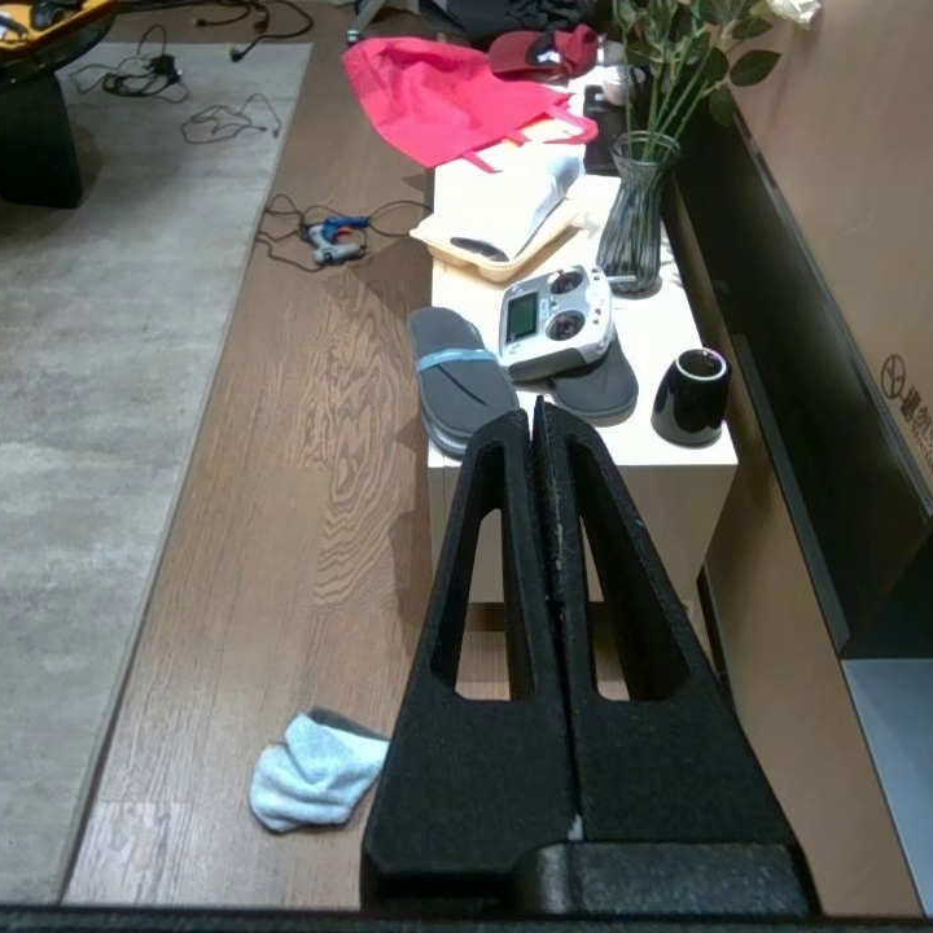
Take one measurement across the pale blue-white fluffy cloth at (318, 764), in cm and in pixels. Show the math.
Physical span ≈ 17.4 cm
Edge pixels: (281, 832), (345, 717)
Apparent span = √((345 − 281)² + (832 − 717)²) = 132 px
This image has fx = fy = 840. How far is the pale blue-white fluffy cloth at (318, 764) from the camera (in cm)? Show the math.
Depth = focal length × physical span ÷ apparent span = 840 × 17.4 ÷ 132 = 110.7 cm
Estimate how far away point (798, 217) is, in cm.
103.4
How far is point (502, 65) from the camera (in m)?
1.788
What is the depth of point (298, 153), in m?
2.341
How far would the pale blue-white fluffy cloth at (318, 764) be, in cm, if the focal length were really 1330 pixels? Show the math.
Depth = focal length × physical span ÷ apparent span = 1330 × 17.4 ÷ 132 = 175.3 cm
